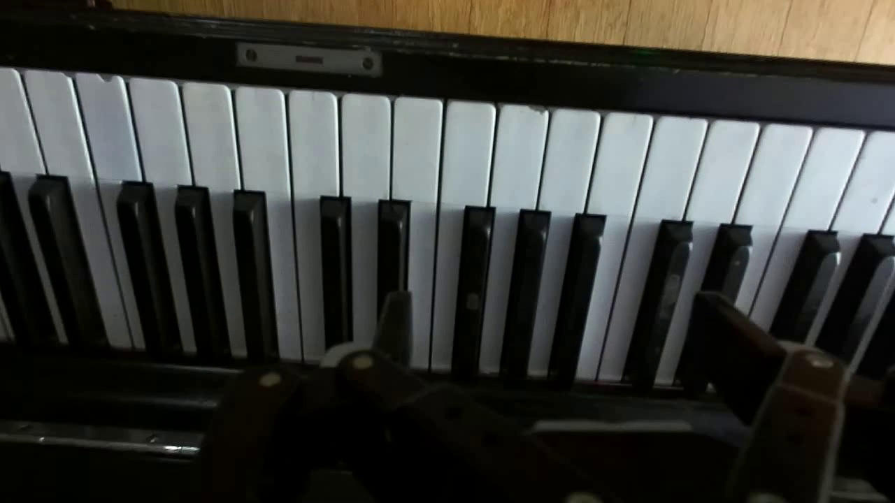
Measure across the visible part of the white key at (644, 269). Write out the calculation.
Actual size ≈ 13.9 cm
Opposite edges: (617, 381), (683, 117)
Apparent size = sqrt((683 - 617)^2 + (381 - 117)^2) = 272 px
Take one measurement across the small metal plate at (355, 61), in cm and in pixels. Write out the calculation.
Actual size ≈ 6.7 cm
Opposite edges: (237, 53), (381, 64)
Apparent size = sqrt((381 - 237)^2 + (64 - 53)^2) = 144 px
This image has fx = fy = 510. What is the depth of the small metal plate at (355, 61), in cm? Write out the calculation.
Depth = focal length * actual size / apparent size = 510 * 6.7 / 144 = 23.7 cm
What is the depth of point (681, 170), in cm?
23.3
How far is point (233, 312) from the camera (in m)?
0.268
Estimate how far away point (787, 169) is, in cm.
23.2
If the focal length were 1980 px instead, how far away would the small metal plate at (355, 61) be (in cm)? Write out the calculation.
Depth = focal length * actual size / apparent size = 1980 * 6.7 / 144 = 92.1 cm
